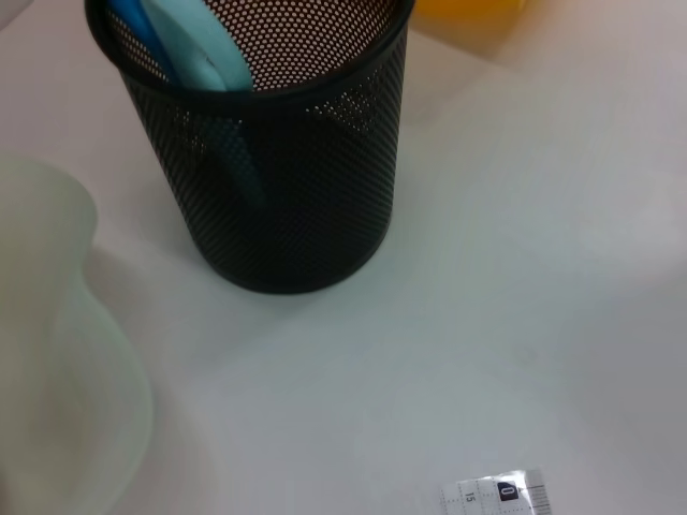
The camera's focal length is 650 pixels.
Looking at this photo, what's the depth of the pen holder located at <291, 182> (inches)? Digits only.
7.2
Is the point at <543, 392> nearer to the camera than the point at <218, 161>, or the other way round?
point at <218, 161>
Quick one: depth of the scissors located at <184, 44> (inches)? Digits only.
5.9
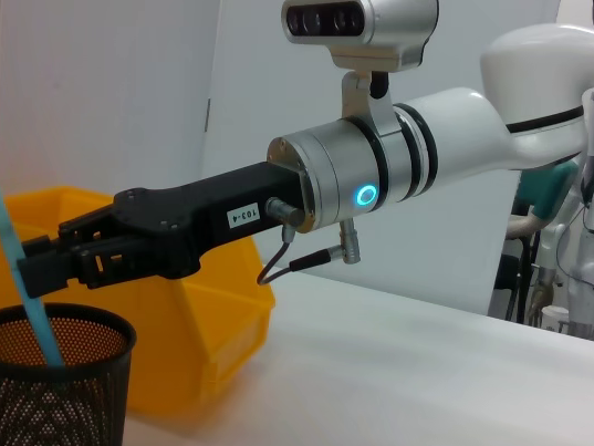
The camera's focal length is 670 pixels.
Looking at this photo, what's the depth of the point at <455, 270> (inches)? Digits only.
33.0
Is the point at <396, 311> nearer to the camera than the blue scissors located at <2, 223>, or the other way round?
blue scissors located at <2, 223>
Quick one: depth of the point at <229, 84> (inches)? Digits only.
34.3
